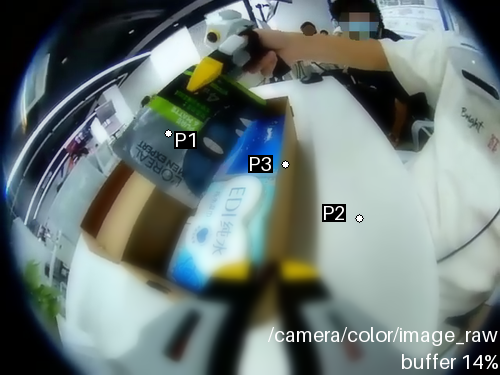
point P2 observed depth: 6.8 inches
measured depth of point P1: 5.6 inches
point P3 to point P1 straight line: 5.4 inches
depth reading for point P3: 7.6 inches
